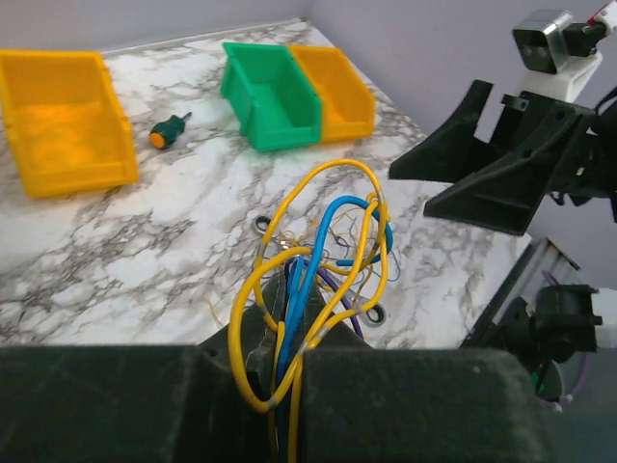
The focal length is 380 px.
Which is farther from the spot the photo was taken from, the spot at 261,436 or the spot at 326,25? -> spot at 326,25
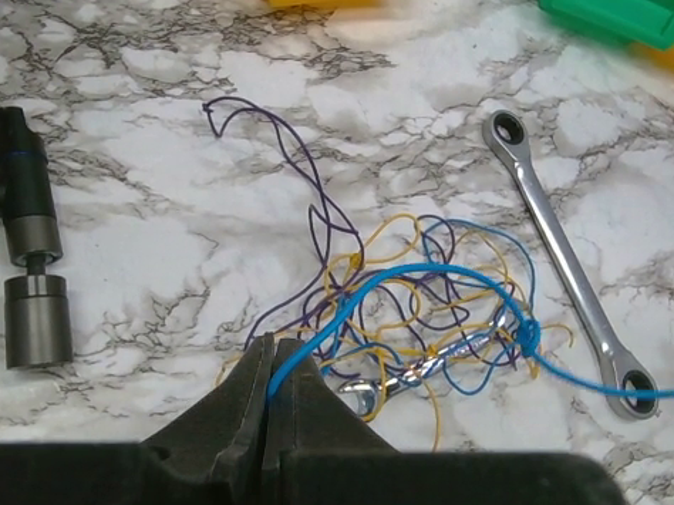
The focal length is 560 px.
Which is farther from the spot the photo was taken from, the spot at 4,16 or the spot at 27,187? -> spot at 4,16
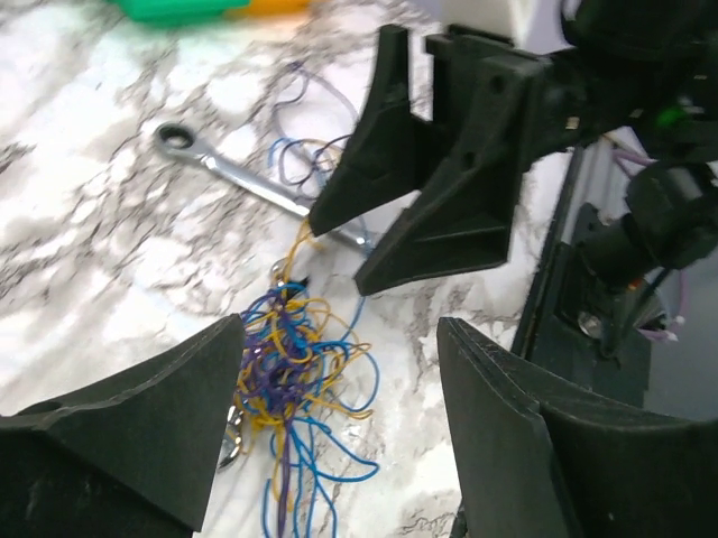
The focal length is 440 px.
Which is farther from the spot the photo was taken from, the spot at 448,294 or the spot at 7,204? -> spot at 448,294
